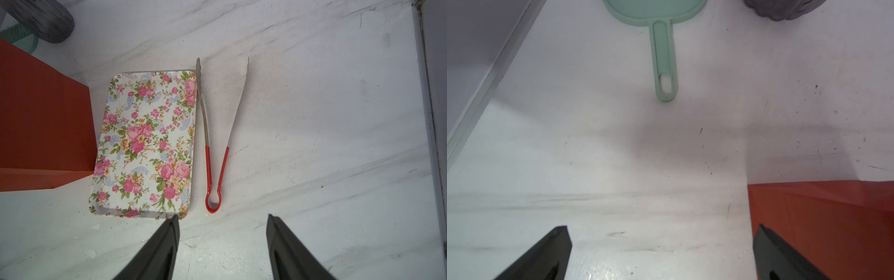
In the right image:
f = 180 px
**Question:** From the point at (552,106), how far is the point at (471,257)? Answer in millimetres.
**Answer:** Close to 144 millimetres.

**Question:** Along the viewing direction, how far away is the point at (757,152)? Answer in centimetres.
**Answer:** Close to 18.3 centimetres.

